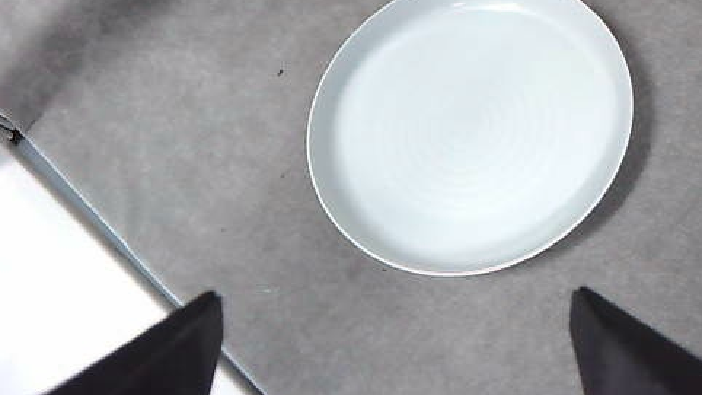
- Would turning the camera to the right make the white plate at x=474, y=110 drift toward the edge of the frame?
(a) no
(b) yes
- a
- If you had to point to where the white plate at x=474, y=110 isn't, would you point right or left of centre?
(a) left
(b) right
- a
